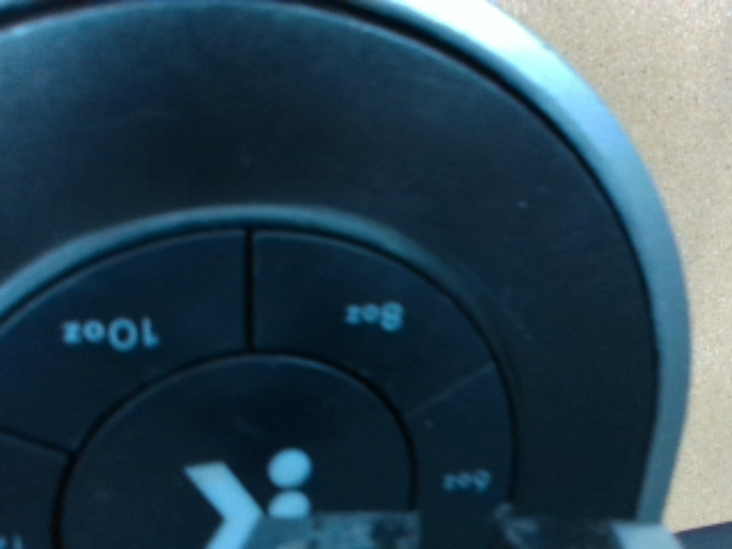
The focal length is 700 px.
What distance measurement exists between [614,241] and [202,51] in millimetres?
50

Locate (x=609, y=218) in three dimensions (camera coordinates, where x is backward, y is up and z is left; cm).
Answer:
(-8.1, 0.6, -2.7)

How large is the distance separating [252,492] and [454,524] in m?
0.027

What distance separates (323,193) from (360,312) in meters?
0.014

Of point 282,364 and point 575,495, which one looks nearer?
point 282,364

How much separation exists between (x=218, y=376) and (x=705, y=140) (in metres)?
0.456

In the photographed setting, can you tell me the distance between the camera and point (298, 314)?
0.238 ft

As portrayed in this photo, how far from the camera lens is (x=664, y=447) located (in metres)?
0.096

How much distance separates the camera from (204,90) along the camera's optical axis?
63 mm

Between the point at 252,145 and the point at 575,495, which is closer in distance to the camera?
the point at 252,145

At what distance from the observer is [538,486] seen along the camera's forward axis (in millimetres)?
91

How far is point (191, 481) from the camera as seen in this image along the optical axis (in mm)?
75

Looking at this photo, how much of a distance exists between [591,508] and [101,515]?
0.062m

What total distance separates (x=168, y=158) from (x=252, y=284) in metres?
0.015

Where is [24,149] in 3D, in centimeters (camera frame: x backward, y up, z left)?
(-6.0, 1.1, 3.0)

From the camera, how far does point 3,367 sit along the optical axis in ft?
0.214

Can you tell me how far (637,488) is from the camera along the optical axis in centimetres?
9.7

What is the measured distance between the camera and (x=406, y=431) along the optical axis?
0.081m

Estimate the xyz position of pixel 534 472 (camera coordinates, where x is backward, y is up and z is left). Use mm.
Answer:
(-90, -25, -20)

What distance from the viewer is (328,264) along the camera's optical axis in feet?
0.235

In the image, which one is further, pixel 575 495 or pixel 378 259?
pixel 575 495
